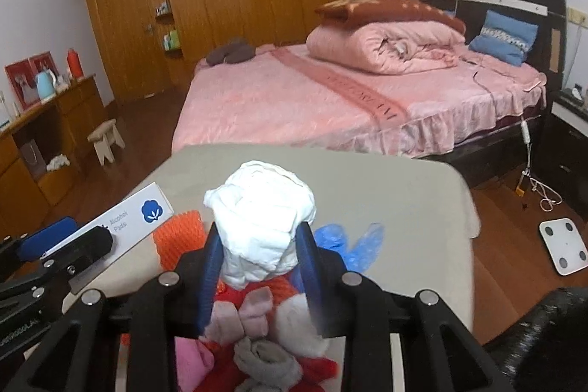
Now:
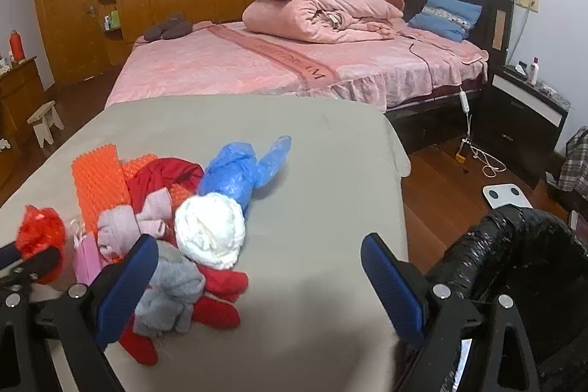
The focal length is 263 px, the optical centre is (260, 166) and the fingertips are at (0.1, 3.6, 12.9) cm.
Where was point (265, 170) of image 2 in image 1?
[358, 261]
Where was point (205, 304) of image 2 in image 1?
[298, 387]
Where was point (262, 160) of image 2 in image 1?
[355, 249]
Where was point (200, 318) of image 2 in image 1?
out of view
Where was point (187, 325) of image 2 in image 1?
out of view
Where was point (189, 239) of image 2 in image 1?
[289, 337]
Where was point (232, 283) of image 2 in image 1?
[323, 369]
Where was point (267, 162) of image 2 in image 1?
[360, 252]
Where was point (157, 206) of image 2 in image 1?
[259, 305]
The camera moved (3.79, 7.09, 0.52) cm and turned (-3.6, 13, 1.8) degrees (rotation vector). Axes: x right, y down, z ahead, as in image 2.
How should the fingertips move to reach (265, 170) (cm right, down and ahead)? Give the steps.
Match in image 1: (358, 261)
Lens distortion: too large to triangulate
Estimated depth ≈ 24.3 cm
Right of the camera = (x - centre x) · depth / focal length = (265 - 260) · 24.3 / 263 = 0.5 cm
Down from the camera = (y - centre y) · depth / focal length = (170 - 166) · 24.3 / 263 = 0.4 cm
Offset = (right, down, depth) - fingertips = (0.5, 0.4, 24.3) - (0.1, 3.6, 12.9) = (0.4, -3.2, 11.4) cm
Between the fingers? no
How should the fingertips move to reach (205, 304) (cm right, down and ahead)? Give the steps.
Match in image 1: (298, 387)
Lens distortion: too large to triangulate
Estimated depth ≈ 16.5 cm
Right of the camera ≈ -3.9 cm
Down from the camera ≈ 9.8 cm
Offset = (right, down, depth) - fingertips = (-3.9, 9.8, 16.5) - (0.1, 3.6, 12.9) = (-4.0, 6.2, 3.6) cm
Between the fingers? no
